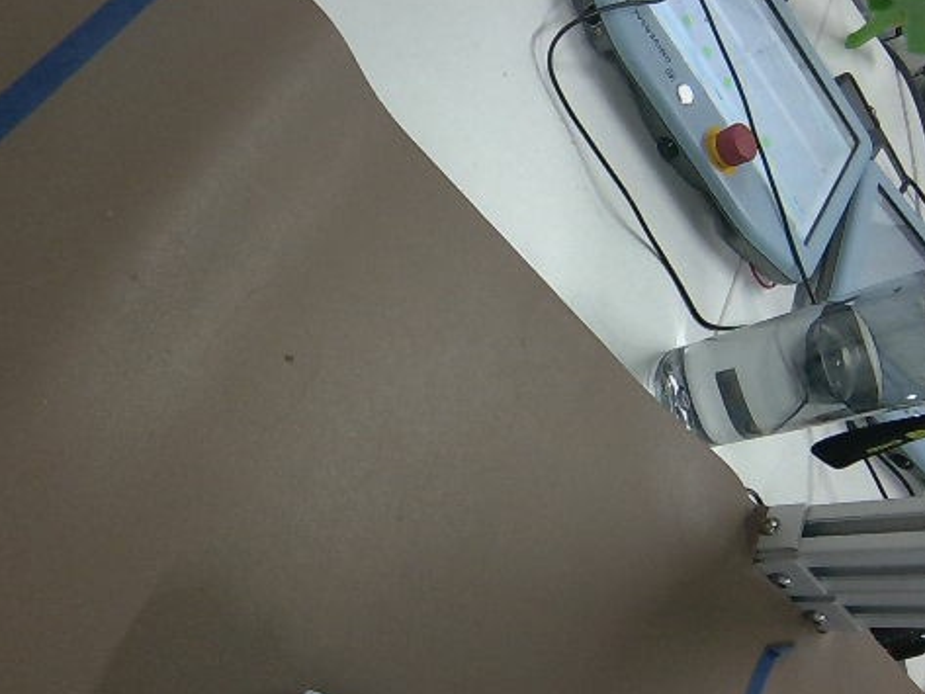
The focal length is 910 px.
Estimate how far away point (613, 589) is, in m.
0.384
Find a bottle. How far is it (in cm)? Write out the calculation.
Location: (916, 339)
Endpoints: (823, 305), (846, 416)
Size in pixels = sqrt((846 - 823)**2 + (416 - 305)**2) = 113 px
Real size ~ 6.3 cm
Distance = focal length * real size / size in pixels = 910 * 6.3 / 113 = 50.7 cm
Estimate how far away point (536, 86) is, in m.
0.600
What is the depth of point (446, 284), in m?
0.368
